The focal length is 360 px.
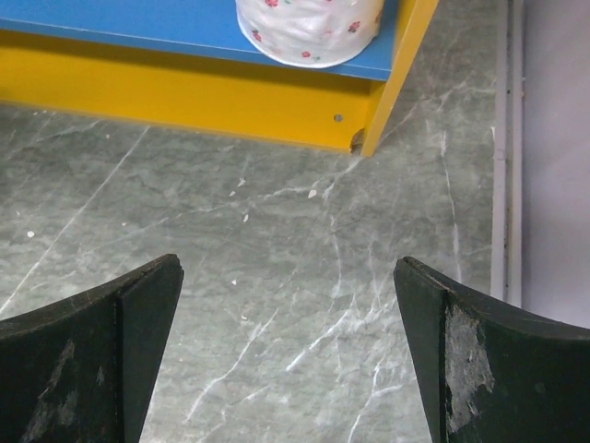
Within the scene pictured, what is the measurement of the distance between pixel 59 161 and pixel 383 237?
36.4 cm

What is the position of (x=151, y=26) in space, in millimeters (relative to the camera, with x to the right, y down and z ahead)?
(-115, -147, 275)

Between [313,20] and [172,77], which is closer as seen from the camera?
[313,20]

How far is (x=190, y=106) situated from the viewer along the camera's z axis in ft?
1.346

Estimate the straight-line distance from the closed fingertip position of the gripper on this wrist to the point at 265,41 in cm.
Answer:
17.8

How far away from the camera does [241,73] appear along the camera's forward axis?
0.419 metres

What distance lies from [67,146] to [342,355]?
37.5 centimetres

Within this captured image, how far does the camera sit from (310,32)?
0.232 m

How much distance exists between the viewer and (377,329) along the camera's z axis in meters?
0.354

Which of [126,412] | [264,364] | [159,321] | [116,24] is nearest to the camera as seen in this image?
[126,412]

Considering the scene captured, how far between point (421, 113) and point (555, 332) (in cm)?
38.9

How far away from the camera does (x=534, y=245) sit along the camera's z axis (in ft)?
1.269

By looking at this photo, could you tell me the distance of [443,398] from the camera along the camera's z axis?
10.4 cm

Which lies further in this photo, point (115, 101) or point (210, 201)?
point (115, 101)

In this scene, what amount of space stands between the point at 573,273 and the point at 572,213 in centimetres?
5.8

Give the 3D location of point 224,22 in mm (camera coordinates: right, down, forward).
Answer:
(-59, -150, 276)

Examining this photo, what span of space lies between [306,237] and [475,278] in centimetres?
17.7

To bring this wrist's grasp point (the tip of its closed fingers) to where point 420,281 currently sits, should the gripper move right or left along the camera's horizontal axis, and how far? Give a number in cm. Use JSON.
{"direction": "right", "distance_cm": 4.3}

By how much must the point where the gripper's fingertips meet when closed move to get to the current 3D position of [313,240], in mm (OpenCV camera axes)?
(15, 5, 228)

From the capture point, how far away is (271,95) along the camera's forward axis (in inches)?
16.23

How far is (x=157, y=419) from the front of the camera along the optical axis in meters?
0.330

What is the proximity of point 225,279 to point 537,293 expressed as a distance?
0.320 m

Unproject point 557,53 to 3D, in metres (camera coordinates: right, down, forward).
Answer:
(0.292, -0.189, 0.410)

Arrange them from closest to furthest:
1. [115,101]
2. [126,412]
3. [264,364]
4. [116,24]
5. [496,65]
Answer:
[126,412]
[116,24]
[264,364]
[115,101]
[496,65]

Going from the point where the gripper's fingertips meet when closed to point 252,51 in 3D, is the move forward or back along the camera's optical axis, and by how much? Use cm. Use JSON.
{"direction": "forward", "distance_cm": 12.0}

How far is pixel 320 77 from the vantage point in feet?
1.367
